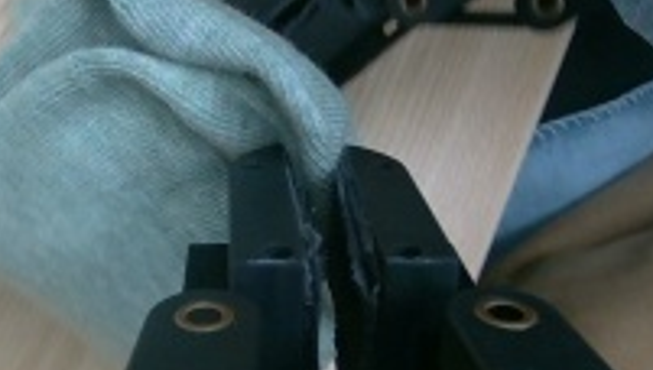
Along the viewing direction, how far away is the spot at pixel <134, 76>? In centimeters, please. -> Close to 10.1cm.
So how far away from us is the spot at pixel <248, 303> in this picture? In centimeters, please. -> About 7.4cm from the camera.
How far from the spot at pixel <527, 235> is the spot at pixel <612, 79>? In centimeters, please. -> approx 8.3cm
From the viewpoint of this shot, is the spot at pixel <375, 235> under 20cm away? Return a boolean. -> True
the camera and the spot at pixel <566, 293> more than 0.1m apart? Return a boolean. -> True
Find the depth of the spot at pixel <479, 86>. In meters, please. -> Close to 0.198m.
